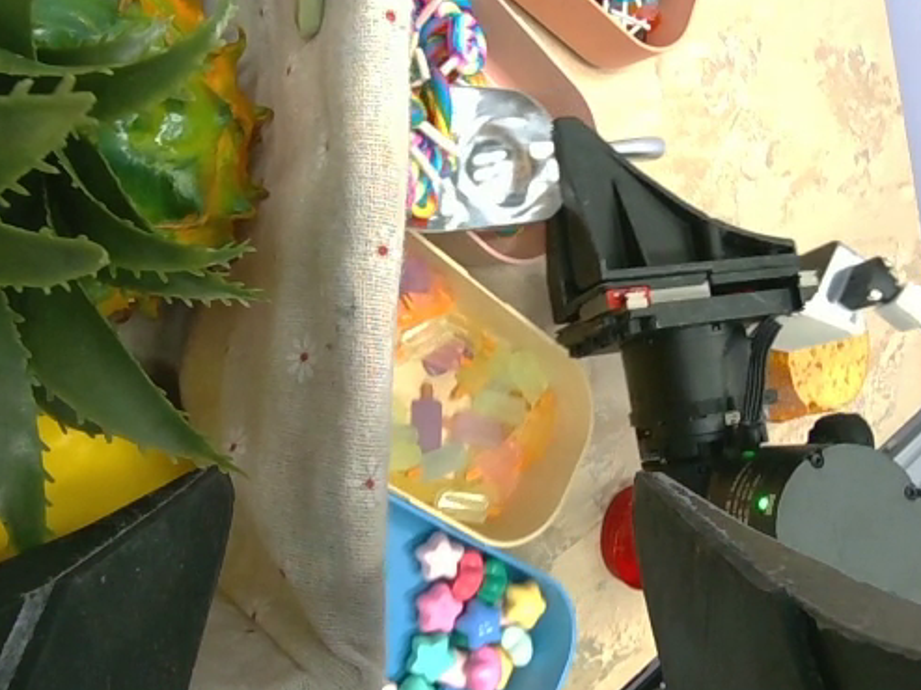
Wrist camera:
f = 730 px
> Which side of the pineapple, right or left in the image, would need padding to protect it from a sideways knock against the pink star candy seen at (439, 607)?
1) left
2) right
2)
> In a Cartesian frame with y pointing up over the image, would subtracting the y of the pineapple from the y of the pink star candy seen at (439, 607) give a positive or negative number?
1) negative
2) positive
1)
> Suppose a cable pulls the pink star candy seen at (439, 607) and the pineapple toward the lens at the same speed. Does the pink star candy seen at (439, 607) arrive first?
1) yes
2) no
2)
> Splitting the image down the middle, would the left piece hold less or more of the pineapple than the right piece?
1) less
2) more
2)
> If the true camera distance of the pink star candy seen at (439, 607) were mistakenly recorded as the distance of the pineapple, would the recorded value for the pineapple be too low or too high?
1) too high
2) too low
1)
